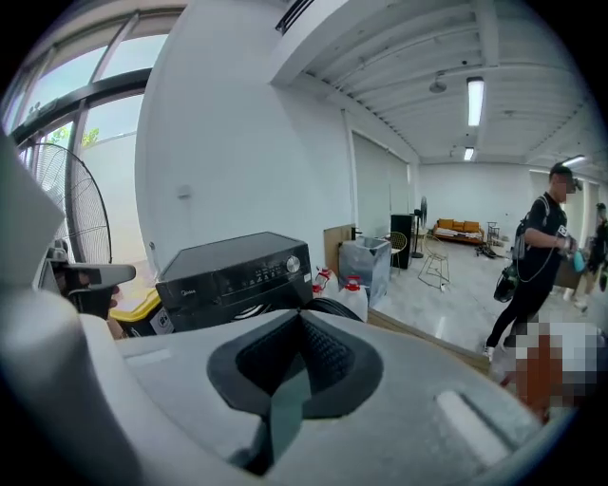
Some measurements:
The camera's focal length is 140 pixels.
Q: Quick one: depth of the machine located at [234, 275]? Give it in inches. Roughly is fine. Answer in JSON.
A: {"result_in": 18}
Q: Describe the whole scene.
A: This is a wide fisheye view of a bright room with white walls, a pale shiny floor and tall windows on the left. A black Midea appliance stands near the camera, and further back there are fans, a stool and a sofa. On the right, a person in dark clothes and a cap is standing, and part of the picture there is pixelated.
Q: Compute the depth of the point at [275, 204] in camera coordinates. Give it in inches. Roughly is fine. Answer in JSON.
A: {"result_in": 51}
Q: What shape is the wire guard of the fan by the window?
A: The fan's wire guard is round.
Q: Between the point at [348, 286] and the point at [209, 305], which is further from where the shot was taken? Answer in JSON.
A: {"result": "point at [348, 286]"}
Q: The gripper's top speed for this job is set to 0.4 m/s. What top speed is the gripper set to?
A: The gripper's top speed is set to 0.4 m/s.
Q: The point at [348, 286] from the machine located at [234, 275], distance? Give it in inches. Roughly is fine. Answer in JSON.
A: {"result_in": 33}
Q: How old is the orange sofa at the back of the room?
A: Can't tell from the photo.
